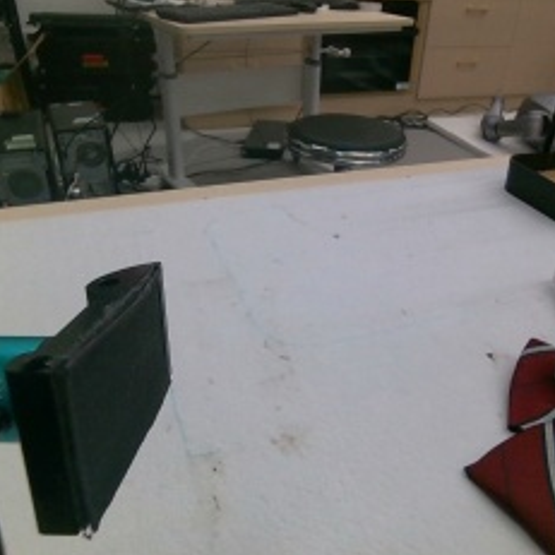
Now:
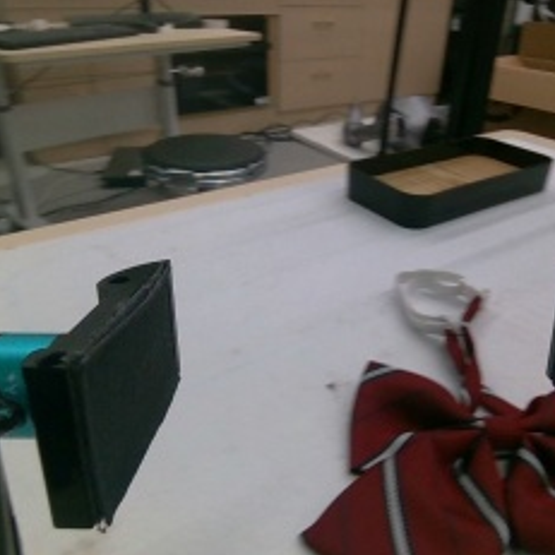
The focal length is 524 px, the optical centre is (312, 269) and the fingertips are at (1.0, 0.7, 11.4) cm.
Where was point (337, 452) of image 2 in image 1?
[496, 410]
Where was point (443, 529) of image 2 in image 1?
out of view
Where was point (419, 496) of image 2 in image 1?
out of view
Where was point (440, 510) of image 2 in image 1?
out of view
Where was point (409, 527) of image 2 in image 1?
out of view
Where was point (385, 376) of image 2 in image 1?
[544, 353]
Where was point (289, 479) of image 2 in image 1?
[453, 423]
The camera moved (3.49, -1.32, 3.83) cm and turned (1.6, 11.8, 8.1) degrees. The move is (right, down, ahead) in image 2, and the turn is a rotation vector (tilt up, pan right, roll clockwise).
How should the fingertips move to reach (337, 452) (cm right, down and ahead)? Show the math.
Match in image 1: (496, 410)
Lens distortion: small
Without the rotation = (496, 410) rotated by (-1.6, -11.8, -8.1) degrees = (400, 399)
Disparity in x = 400 - 337 = 63 px
Pixels from centre = 400 - 312 = 88 px
Depth = (focal length * move right - pixels from centre * move ahead) / disparity = (524 * 3.49 - 88 * 3.83) / 63 = (1828.76 - 337.04) / 63 = 1491.72 / 63 = 23.7 cm
Right of the camera = (x - centre x) * depth / focal length = (337 - 312) * 23.7 / 524 = 1.1 cm
Down from the camera = (y - centre y) * depth / focal length = (452 - 269) * 23.7 / 524 = 8.3 cm
From the fingertips = (right, down, depth) - fingertips = (1.1, 8.3, 23.7) - (1.0, 0.7, 11.4) = (0.1, 7.6, 12.3) cm
Between the fingers? no
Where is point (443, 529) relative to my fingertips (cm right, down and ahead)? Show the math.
Match in image 1: out of view, so can't triangulate
Depth by eye ≈ 18.6 cm
Right of the camera = (x - centre x) * depth / focal length = (443 - 312) * 18.6 / 524 = 4.7 cm
Down from the camera = (y - centre y) * depth / focal length = (529 - 269) * 18.6 / 524 = 9.2 cm
From the fingertips = (right, down, depth) - fingertips = (4.7, 9.2, 18.6) - (1.0, 0.7, 11.4) = (3.7, 8.5, 7.2) cm
Between the fingers? no
